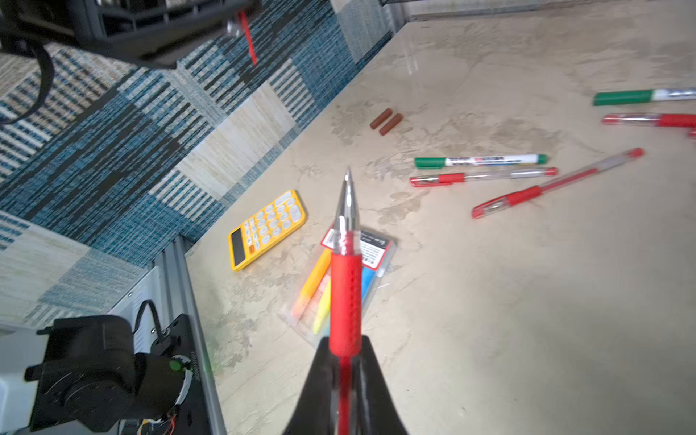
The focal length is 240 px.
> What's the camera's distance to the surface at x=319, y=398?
Close to 7cm.
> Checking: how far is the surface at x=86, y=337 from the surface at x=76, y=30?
Best guess: 26cm.
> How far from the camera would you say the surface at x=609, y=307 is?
18cm.
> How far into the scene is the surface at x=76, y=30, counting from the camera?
The surface at x=76, y=30 sits about 12cm away.
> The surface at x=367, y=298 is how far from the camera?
Somewhere near 27cm.
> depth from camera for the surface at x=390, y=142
Close to 39cm.
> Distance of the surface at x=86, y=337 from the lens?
About 24cm.
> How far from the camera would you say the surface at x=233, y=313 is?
Around 36cm.
